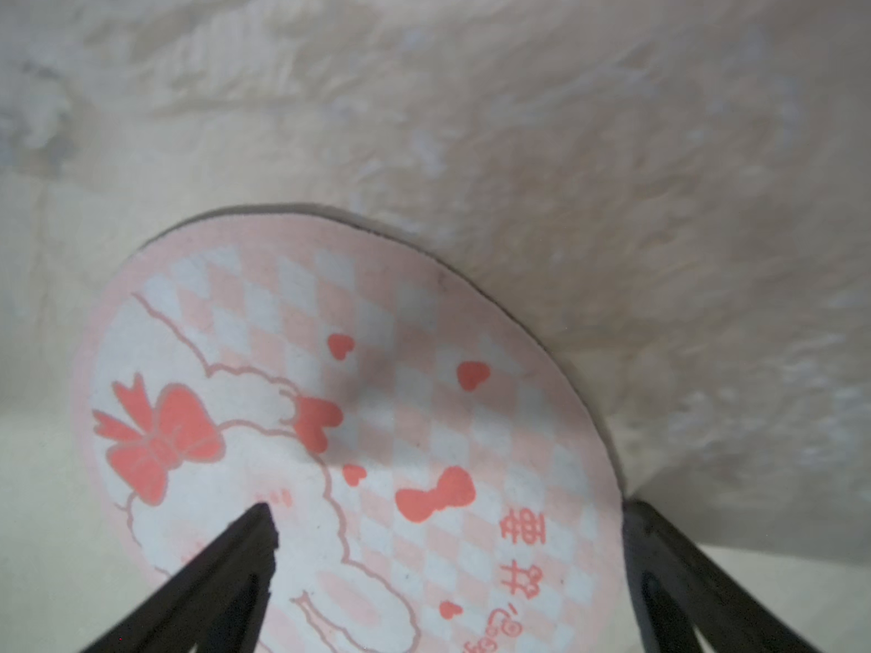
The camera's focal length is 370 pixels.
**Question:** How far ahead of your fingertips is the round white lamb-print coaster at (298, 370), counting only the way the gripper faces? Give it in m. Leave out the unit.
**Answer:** 0.020

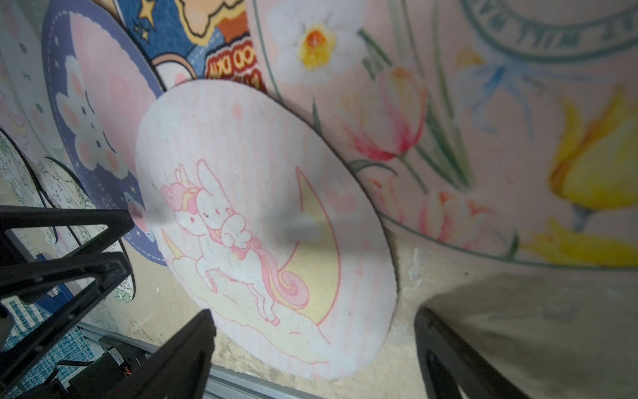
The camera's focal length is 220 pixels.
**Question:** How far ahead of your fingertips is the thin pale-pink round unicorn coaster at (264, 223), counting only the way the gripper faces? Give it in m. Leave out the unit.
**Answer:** 0.039

